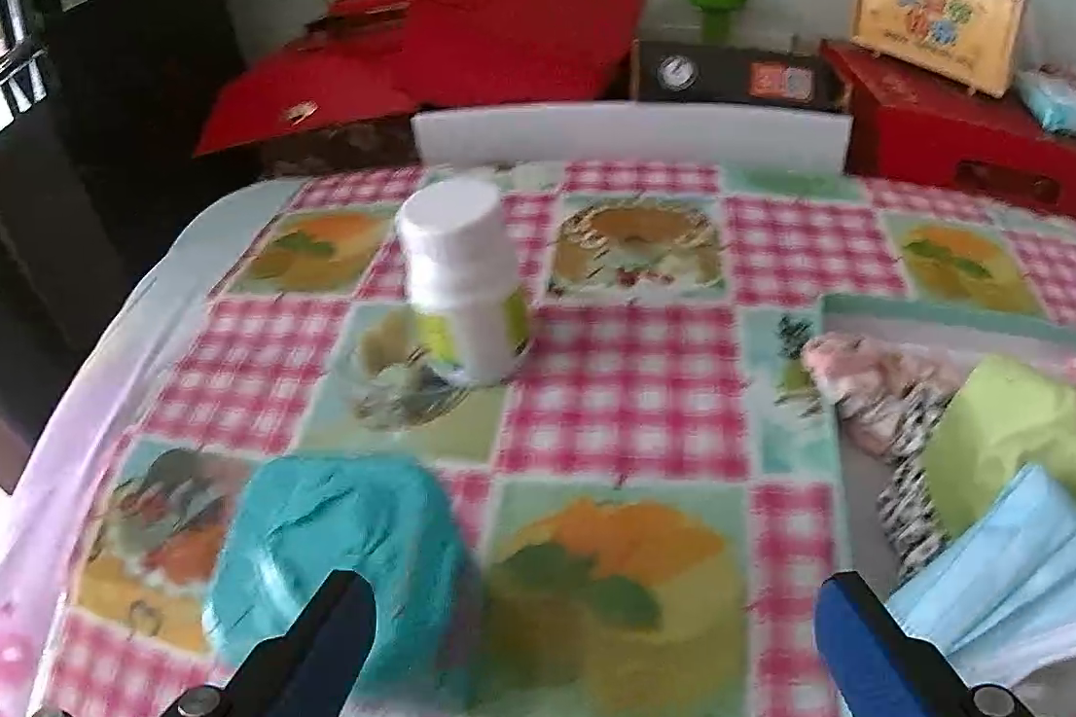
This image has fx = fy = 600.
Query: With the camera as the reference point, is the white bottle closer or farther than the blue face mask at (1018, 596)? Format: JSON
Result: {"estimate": "farther"}
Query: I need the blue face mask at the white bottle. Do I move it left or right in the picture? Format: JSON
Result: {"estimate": "left"}
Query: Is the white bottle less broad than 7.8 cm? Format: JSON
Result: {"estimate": true}
